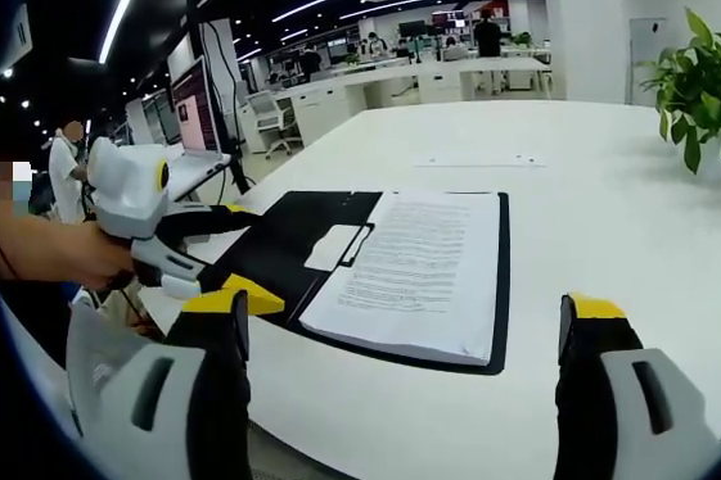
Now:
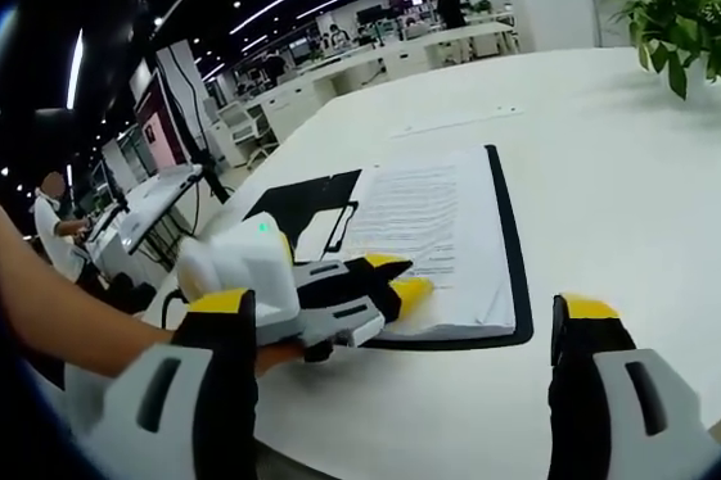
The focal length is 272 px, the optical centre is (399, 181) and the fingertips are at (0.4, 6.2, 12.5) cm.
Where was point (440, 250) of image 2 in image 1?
[441, 283]
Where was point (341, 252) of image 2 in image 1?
[353, 268]
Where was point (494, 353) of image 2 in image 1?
[470, 378]
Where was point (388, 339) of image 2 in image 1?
[383, 351]
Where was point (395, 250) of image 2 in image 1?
[401, 275]
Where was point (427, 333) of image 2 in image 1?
[417, 352]
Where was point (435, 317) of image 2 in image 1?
[426, 340]
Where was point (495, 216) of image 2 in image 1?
[494, 260]
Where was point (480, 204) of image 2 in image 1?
[483, 247]
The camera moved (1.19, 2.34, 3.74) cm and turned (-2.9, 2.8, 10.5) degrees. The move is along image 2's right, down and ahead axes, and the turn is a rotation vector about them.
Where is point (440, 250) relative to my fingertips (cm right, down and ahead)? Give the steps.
Same point in image 1: (441, 283)
Lens distortion: small
With the camera's turn undone = (441, 283) rotated by (2.9, -2.8, -10.5) degrees = (443, 259)
Disparity in y = 259 − 250 = 9 px, too small to triangulate
Depth by eye ≈ 26.7 cm
Right of the camera ≈ 4.2 cm
Down from the camera ≈ 7.1 cm
Offset = (right, down, depth) − fingertips = (4.2, 7.1, 26.7) − (0.4, 6.2, 12.5) = (3.8, 0.9, 14.2) cm
Between the fingers? no
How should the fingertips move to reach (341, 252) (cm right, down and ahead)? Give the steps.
Same point in image 1: (353, 268)
Lens distortion: too large to triangulate
Depth by eye ≈ 31.3 cm
Right of the camera ≈ -6.9 cm
Down from the camera ≈ 8.5 cm
Offset = (right, down, depth) − fingertips = (-6.9, 8.5, 31.3) − (0.4, 6.2, 12.5) = (-7.3, 2.3, 18.8) cm
Between the fingers? no
